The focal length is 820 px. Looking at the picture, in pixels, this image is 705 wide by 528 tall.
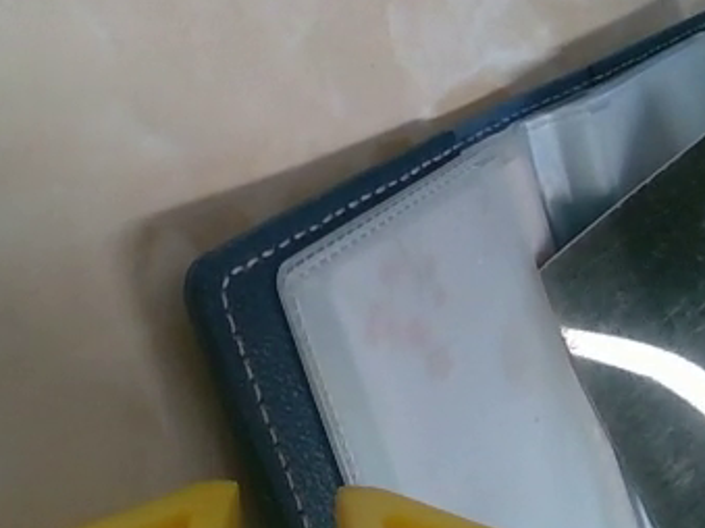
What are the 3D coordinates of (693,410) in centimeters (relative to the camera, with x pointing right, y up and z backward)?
(6.2, -2.7, -15.7)

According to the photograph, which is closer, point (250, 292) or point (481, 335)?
point (250, 292)

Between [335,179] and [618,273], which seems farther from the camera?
[618,273]

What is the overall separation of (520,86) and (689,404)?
0.066 m

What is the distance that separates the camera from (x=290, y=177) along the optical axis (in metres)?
0.113

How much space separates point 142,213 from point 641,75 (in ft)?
0.366

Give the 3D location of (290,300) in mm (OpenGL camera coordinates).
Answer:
(-8, -4, -102)

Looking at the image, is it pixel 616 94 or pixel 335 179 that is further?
pixel 616 94

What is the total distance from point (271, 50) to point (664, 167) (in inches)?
3.13

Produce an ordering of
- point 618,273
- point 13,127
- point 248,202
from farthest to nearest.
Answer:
point 618,273 → point 248,202 → point 13,127

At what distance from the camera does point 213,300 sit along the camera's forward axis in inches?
3.74

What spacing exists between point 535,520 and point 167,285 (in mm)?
72

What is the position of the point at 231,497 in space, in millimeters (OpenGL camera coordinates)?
(-13, -24, -86)

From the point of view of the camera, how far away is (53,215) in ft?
0.290

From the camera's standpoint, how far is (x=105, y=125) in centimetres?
9.4

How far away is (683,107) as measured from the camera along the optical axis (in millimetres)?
175

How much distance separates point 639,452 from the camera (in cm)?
15.0

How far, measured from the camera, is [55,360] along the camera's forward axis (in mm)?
88

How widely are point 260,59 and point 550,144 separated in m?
0.057

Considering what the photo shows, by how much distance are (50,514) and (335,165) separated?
6.1 centimetres

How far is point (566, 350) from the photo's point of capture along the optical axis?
5.53 inches

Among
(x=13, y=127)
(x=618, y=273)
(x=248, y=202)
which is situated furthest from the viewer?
(x=618, y=273)

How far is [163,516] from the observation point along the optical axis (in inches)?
3.17
